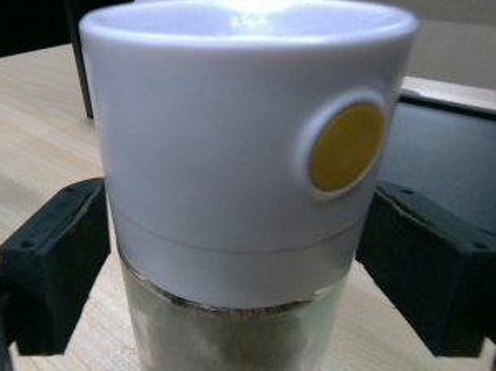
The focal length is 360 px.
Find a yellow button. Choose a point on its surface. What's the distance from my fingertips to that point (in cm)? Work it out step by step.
Where the fingertips would meet: at (228, 195), depth ≈ 11.2 cm
Yellow button: at (347, 144), depth ≈ 5.5 cm
Forward = object depth - fingertip depth = 5.5 - 11.2 = -5.7 cm
Right of the fingertips ≈ 1.4 cm
Down from the fingertips ≈ -1.1 cm
Total distance = sqrt(forward^2 + right^2 + down^2) = sqrt((-5.7)^2 + 1.4^2 + (-1.1)^2) = 6.0 cm
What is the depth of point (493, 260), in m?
0.063
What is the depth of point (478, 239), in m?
0.067
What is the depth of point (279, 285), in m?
0.066
